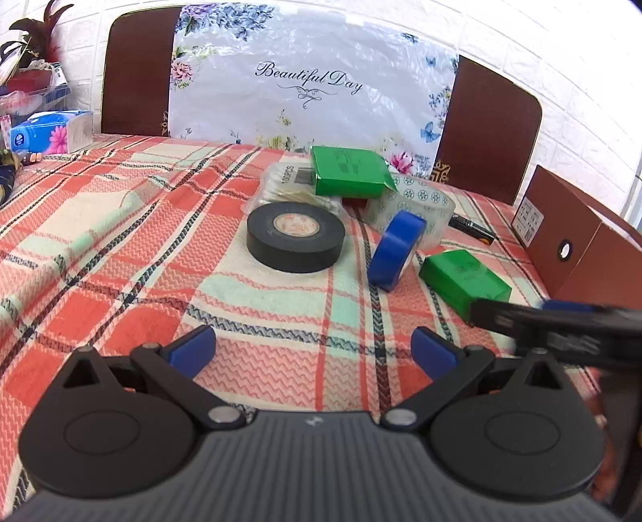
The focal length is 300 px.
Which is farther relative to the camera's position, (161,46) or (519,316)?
(161,46)

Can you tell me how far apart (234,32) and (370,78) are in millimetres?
222

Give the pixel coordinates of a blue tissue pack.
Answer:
(48, 132)

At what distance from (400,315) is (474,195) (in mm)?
364

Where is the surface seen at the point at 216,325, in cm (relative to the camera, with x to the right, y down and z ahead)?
(-4.8, 3.4, 14.4)

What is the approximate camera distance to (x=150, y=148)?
13.97 inches

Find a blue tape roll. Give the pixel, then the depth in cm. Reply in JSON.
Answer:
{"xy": [396, 250], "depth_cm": 17.3}

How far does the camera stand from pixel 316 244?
202 mm

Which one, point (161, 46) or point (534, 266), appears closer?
point (534, 266)

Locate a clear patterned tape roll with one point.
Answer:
(421, 204)

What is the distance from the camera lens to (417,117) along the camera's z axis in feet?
1.372

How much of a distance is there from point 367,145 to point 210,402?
454mm

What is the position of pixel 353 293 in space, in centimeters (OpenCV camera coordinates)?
(2.7, 2.2, 18.8)

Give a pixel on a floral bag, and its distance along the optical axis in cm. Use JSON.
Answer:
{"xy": [308, 84], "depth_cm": 39.8}

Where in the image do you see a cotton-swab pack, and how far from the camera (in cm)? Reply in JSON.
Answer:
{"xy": [281, 186], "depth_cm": 25.3}

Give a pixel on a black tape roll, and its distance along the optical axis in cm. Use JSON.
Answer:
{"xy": [296, 237], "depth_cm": 20.7}

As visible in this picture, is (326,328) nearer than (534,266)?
Yes

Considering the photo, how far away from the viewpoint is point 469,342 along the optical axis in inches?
6.58

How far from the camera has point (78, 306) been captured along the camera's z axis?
12.7 centimetres

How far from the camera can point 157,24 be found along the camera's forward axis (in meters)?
0.331

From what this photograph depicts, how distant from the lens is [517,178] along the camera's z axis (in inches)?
18.01

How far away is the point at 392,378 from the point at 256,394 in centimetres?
6.7

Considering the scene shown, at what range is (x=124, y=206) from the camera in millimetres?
211
